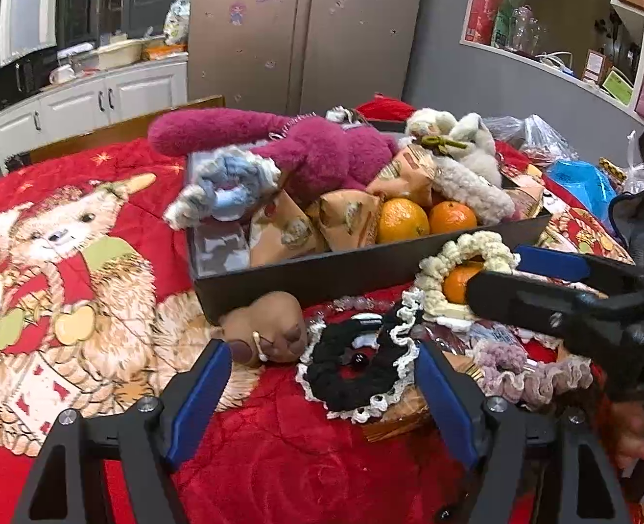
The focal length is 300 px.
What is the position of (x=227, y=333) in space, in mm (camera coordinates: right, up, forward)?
(-43, -33, 131)

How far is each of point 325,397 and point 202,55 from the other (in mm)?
1146

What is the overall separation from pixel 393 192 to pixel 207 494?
7.96 inches

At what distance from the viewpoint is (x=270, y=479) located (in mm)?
101

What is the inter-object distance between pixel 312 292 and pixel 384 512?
0.12 m

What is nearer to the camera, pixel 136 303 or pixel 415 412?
pixel 415 412

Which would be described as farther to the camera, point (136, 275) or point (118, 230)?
point (118, 230)

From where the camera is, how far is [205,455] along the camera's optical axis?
10.4cm

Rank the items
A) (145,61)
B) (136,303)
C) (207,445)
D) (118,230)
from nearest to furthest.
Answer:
(207,445), (136,303), (118,230), (145,61)

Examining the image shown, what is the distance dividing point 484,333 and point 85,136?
634 mm

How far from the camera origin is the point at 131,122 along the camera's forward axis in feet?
1.38

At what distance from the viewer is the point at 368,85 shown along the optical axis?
1086mm

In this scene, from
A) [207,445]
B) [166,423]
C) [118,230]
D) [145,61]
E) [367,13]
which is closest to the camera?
[166,423]

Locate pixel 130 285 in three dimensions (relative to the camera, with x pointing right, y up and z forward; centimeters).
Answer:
(-12.2, -1.5, 16.3)

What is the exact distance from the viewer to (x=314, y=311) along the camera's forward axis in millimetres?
169

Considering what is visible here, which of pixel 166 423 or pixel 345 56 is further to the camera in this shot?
pixel 345 56

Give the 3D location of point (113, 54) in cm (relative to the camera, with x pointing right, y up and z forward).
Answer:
(-105.7, 105.2, 96.9)

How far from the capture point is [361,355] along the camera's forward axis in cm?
14.4

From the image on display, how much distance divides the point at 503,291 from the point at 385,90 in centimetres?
128.1

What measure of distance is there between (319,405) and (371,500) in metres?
0.05

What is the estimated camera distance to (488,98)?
80.0cm

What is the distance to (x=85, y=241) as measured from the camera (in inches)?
7.26

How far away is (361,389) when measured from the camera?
115mm
